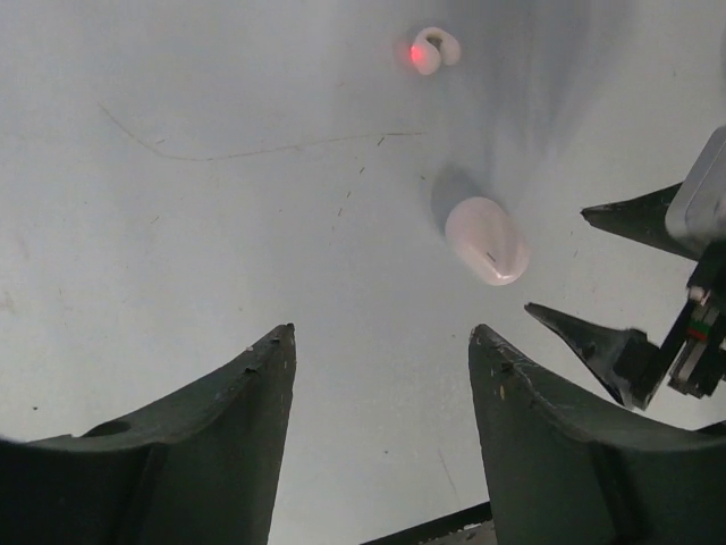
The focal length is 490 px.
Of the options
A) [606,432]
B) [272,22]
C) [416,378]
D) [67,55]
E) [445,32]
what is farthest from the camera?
[416,378]

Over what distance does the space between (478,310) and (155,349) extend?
20.7 centimetres

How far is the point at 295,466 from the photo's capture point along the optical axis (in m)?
0.33

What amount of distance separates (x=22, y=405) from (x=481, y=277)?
0.28 metres

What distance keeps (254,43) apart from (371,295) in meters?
0.15

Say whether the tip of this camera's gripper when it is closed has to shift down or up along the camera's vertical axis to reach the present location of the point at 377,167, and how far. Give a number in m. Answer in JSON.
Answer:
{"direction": "up", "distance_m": 0.080}

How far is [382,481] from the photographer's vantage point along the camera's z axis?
366mm

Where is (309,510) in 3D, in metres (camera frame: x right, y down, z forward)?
(-0.038, 0.171, 0.351)

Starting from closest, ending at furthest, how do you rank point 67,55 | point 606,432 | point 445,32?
point 606,432 < point 67,55 < point 445,32

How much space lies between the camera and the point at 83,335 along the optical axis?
0.26m

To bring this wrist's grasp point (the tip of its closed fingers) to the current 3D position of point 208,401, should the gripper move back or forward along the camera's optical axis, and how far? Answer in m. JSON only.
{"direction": "back", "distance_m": 0.060}

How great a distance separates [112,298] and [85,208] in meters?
0.05

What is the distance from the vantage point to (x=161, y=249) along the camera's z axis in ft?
0.85

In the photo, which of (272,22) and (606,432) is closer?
(606,432)

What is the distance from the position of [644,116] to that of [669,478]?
355mm

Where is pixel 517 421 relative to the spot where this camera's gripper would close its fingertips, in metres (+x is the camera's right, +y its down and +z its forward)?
(0.024, 0.009, -0.057)

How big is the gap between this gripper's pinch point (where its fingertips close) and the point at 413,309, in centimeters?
17.6

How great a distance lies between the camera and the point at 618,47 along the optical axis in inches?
12.05

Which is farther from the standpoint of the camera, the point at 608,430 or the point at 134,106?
the point at 134,106

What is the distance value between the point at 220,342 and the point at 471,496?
10.16 inches

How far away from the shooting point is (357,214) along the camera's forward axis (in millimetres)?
287

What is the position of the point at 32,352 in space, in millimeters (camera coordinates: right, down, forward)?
(-169, 41, 256)

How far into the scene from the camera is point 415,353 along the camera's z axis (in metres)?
0.34

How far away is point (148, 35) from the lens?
22.6 centimetres

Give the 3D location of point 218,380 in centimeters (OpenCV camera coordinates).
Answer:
(-2.9, 2.2, 10.1)

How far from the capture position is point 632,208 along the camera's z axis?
0.838 ft
